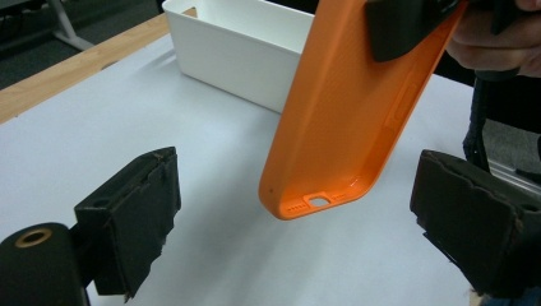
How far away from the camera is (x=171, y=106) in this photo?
0.356 meters

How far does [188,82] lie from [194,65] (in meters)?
0.029

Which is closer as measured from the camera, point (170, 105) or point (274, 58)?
point (274, 58)

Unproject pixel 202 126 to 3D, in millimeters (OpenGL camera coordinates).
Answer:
(-83, 32, -336)

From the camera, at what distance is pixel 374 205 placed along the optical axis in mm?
282

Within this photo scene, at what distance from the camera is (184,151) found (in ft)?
1.015

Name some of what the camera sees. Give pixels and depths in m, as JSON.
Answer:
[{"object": "case", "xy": [345, 115], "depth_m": 0.111}]

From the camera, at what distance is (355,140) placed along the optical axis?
12.7 centimetres

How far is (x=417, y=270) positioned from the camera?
0.797 ft

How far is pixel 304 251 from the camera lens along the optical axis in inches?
9.66

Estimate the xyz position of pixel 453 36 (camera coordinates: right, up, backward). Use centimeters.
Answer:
(9.7, 6.2, -14.6)

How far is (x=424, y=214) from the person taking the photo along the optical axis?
80 millimetres

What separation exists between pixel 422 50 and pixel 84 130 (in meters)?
0.344

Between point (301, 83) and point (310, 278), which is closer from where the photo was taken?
point (301, 83)

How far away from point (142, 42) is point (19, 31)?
1753 millimetres

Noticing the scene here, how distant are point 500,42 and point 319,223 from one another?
0.189 m

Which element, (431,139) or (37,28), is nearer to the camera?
(431,139)

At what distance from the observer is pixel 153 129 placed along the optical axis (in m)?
0.327
